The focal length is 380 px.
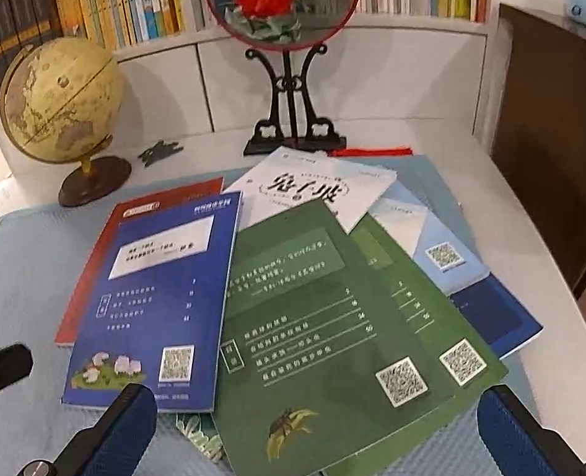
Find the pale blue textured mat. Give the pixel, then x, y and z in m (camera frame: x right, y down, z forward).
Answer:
[1, 274], at (-0.426, 0.039, 0.436)

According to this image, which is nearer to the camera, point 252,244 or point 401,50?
point 252,244

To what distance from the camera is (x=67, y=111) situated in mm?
432

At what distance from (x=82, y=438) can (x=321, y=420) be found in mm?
200

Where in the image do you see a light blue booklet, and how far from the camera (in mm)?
(435,243), 368 mm

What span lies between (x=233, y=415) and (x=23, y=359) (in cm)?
15.1

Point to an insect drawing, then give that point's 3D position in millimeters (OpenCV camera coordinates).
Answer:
[282, 436], at (-8, 135, 238)

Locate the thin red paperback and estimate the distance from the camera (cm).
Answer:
[94, 268], 41.2 cm

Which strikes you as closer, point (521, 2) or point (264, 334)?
point (264, 334)

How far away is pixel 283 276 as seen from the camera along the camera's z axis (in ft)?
1.058

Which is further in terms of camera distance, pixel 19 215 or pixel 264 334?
pixel 19 215

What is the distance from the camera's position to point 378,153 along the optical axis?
1.804 ft

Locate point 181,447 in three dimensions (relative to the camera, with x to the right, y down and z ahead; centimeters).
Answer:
(-8.9, 15.9, 25.4)

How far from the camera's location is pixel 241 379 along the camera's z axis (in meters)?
0.267

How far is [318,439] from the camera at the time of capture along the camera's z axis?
23.4cm

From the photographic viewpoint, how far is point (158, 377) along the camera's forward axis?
0.274m

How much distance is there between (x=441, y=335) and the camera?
0.283 m

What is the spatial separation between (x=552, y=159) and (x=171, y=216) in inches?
20.01

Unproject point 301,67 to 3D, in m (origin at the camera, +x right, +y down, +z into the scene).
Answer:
(0.010, -0.241, 0.503)

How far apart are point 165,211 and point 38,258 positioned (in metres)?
0.222

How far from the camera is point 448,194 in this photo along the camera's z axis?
1.487ft
